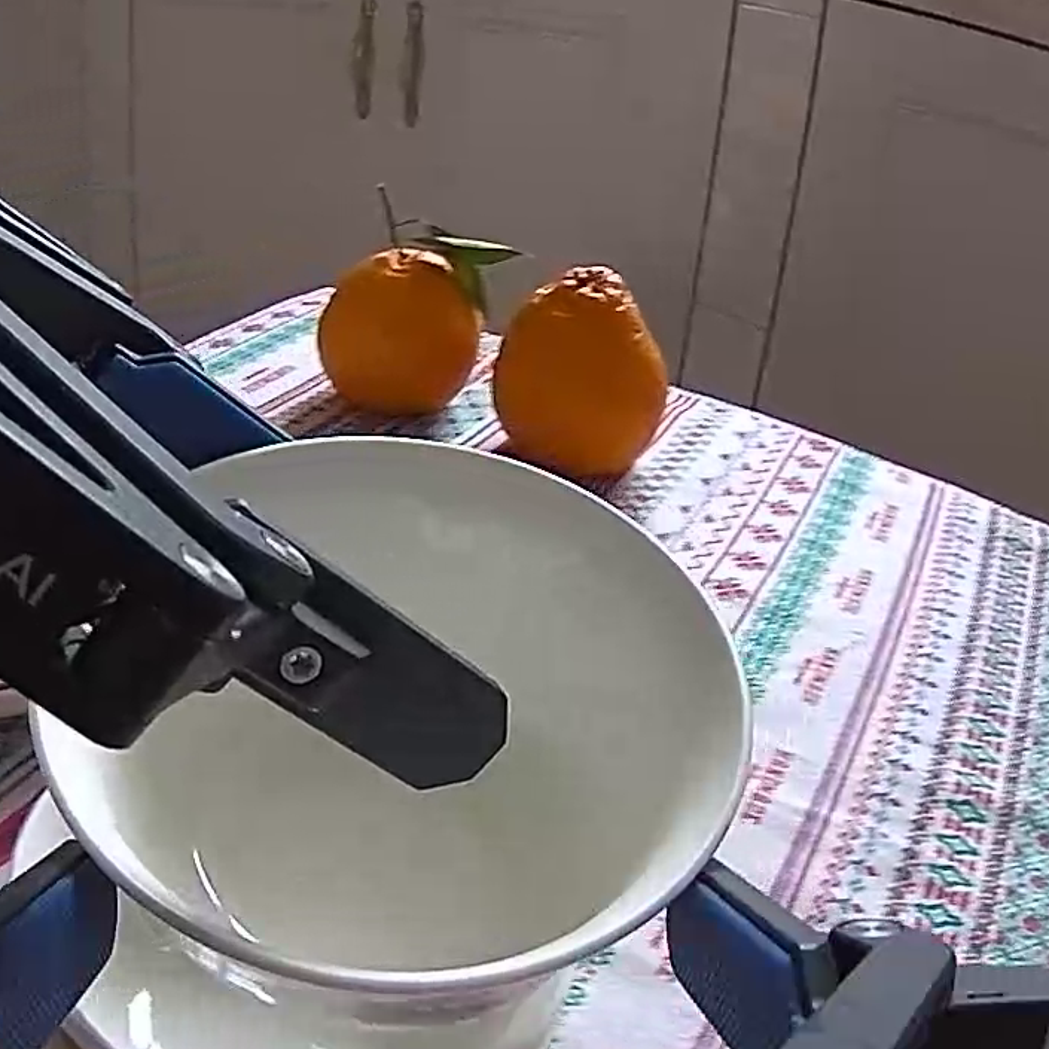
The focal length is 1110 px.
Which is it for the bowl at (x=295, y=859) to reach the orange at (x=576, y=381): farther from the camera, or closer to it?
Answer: Farther
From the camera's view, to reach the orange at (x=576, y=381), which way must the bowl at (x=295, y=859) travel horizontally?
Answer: Right
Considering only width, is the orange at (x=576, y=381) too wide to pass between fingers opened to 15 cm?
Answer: No
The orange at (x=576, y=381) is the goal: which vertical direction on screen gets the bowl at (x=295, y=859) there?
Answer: Up
